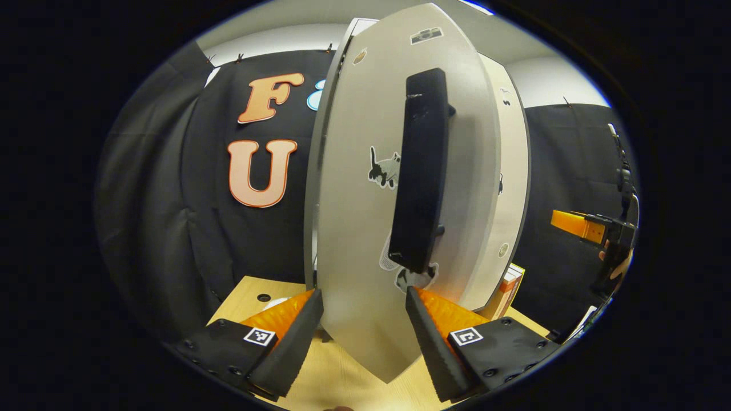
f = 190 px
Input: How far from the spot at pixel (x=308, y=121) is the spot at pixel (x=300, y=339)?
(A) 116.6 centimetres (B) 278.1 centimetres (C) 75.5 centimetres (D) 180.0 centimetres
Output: (C)
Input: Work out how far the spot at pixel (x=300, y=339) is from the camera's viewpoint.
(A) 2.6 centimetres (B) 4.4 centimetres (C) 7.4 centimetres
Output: (C)
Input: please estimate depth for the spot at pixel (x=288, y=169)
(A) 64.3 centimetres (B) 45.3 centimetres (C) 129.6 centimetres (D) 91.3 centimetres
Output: (A)
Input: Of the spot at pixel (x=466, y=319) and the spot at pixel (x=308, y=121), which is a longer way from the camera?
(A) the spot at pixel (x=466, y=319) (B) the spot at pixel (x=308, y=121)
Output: (B)
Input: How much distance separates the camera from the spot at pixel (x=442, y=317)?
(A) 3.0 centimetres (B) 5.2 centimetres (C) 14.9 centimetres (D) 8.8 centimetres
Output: (D)
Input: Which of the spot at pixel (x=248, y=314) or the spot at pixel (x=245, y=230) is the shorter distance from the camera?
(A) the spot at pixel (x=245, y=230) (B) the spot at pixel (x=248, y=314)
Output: (B)
